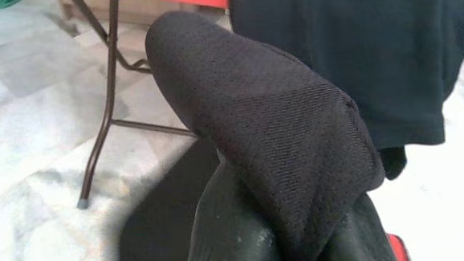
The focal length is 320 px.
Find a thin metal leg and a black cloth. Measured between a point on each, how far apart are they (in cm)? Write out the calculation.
Thin metal leg: pixel (112, 85), depth ~ 80.6 cm
Black cloth: pixel (291, 133), depth ~ 6.1 cm
Difference across the image ~ 36.0 cm
Depth difference = 80.6 - 6.1 = 74.5 cm
Total distance = sqrt(difference across the image**2 + depth difference**2) = sqrt(36.0**2 + 74.5**2) = 82.7 cm
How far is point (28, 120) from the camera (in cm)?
103.1
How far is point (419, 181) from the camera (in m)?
1.01
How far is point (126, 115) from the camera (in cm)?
104.1
